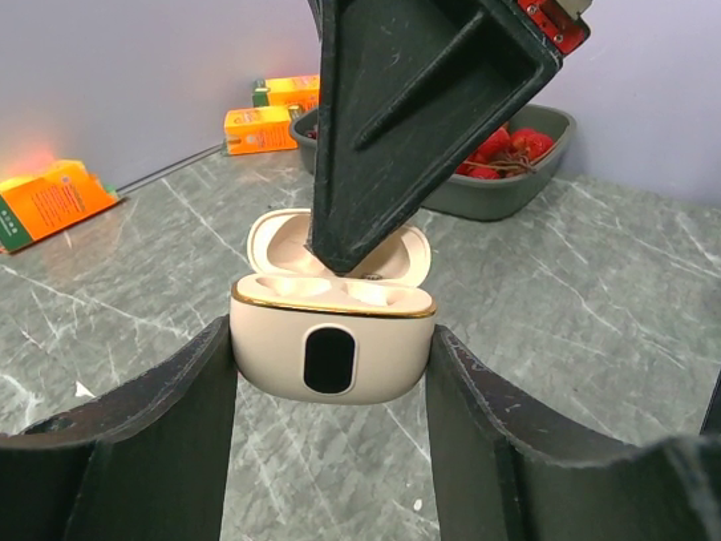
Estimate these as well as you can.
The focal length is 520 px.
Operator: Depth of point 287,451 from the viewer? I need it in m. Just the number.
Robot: 0.380
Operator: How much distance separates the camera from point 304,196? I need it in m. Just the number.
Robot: 0.684
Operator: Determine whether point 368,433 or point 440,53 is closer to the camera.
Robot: point 440,53
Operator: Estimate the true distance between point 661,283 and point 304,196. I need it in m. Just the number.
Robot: 0.424
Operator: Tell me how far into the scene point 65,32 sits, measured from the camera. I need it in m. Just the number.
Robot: 0.629
